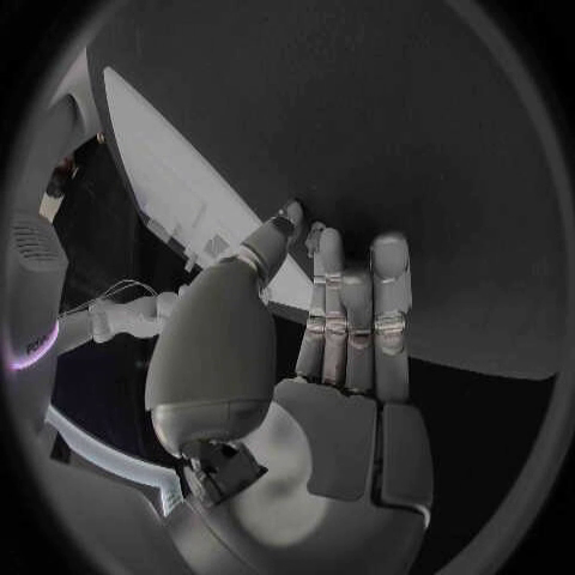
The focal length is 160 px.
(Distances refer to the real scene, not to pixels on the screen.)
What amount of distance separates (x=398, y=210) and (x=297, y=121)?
3.01 inches

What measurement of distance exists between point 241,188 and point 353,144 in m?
0.103

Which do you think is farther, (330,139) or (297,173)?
(297,173)

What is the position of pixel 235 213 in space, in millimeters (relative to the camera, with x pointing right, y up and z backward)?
(-58, 64, -162)

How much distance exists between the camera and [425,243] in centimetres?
9.2

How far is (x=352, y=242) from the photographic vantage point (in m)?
0.131

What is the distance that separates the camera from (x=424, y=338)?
18.7 centimetres

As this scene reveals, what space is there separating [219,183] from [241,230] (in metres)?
0.056

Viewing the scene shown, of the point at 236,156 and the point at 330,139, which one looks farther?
the point at 236,156

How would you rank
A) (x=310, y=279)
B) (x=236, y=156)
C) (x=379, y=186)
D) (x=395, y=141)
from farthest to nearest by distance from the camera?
(x=310, y=279) > (x=236, y=156) > (x=379, y=186) > (x=395, y=141)

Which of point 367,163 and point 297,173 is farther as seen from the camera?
point 297,173

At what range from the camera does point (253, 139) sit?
0.302ft

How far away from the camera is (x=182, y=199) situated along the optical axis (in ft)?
0.548

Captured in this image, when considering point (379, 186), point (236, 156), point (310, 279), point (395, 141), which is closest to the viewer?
point (395, 141)

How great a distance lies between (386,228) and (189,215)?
9.27 inches

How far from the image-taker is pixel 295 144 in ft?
0.281

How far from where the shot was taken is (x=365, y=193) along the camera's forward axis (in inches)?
3.60

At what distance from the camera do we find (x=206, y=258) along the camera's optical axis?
0.332 meters

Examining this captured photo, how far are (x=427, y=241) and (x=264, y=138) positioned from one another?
12.7 centimetres

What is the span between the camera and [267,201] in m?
0.137

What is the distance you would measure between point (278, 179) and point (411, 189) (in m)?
0.092

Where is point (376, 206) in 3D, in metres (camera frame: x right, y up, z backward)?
(0.058, 0.044, -0.094)

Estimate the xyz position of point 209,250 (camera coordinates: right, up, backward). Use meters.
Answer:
(-0.122, 0.045, -0.227)
